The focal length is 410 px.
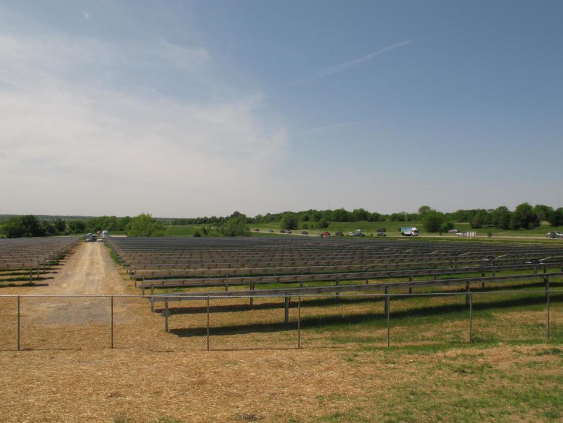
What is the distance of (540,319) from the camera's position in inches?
527

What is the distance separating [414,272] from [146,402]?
15.3 metres

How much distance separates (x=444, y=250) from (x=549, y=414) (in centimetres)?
3032

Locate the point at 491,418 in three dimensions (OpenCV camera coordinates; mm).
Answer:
(3026, 2983, 5859)

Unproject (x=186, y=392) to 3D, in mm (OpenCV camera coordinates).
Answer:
(-1614, 3064, 6875)

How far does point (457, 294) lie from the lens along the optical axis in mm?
11172

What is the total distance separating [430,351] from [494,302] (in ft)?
25.4

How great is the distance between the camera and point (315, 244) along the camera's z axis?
4703 cm

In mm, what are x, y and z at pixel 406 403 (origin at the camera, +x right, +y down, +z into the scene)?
(1984, 3043, 6434)

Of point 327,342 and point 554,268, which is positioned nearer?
point 327,342

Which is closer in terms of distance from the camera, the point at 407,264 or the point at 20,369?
the point at 20,369

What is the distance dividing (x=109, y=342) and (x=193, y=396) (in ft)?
15.2

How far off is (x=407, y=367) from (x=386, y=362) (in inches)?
19.2

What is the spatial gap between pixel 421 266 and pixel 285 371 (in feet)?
66.6

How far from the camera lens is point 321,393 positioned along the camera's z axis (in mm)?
6930

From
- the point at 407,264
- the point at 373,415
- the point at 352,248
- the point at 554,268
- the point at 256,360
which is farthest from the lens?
the point at 352,248

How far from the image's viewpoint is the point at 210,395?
268 inches

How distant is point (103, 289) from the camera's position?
775 inches

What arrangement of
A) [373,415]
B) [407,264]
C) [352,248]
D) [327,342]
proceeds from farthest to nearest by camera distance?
1. [352,248]
2. [407,264]
3. [327,342]
4. [373,415]

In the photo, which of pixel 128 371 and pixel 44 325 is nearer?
pixel 128 371

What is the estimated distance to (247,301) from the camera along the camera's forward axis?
15.8m

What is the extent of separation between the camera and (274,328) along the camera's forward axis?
40.6ft

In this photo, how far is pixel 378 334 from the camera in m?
11.6
